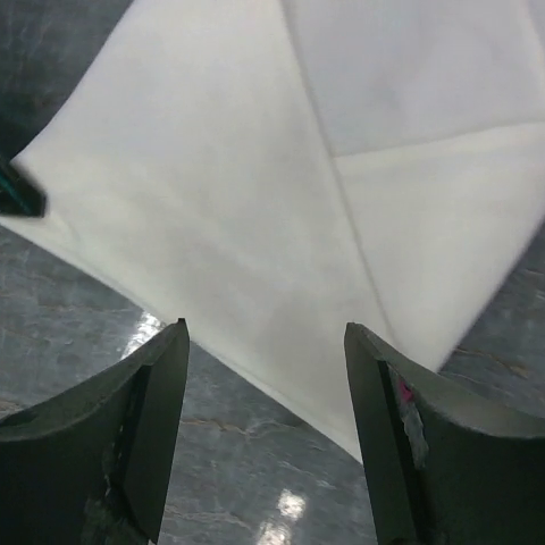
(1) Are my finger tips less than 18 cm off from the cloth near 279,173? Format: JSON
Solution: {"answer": true}
